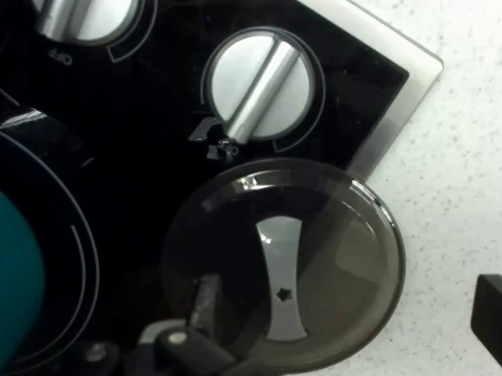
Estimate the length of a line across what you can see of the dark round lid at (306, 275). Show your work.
Actual size ≈ 11.0 cm
Endpoints: (197, 191), (379, 331)
Apparent size = √((379 − 197)² + (331 − 191)²) = 230 px
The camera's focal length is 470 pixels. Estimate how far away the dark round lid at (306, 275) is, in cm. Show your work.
Depth = focal length × actual size ÷ apparent size = 470 × 11.0 ÷ 230 = 22.5 cm
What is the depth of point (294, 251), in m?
0.211
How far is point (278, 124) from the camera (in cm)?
18.8
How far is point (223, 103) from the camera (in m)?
0.183
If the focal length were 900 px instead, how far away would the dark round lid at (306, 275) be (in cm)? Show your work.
Depth = focal length × actual size ÷ apparent size = 900 × 11.0 ÷ 230 = 43.0 cm
